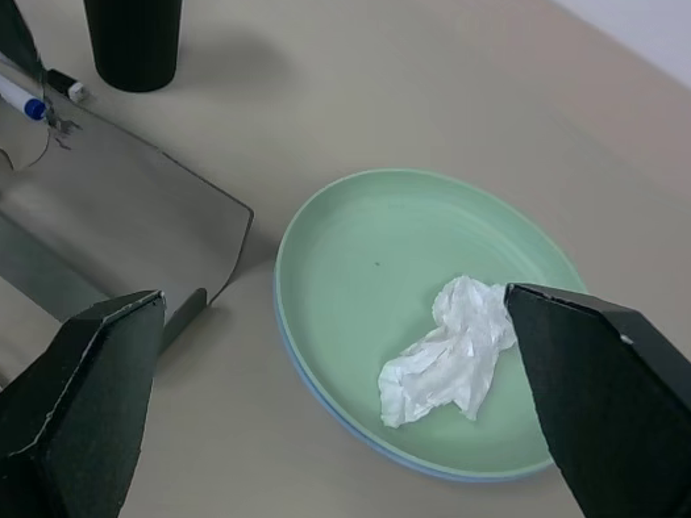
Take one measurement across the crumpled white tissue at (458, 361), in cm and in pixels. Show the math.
Physical size ~ 4.4 cm
Endpoints: (418, 340), (492, 380)
Size in the image = sqrt((492 - 418)**2 + (380 - 340)**2) = 84 px
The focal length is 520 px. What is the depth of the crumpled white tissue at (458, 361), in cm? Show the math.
Distance from the camera = focal length * physical size / size in the image = 520 * 4.4 / 84 = 27.2 cm
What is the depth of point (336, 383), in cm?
26.6
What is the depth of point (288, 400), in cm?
26.3
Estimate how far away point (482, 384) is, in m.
0.27
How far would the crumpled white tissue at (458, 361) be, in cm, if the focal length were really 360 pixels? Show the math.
Distance from the camera = focal length * physical size / size in the image = 360 * 4.4 / 84 = 18.9 cm
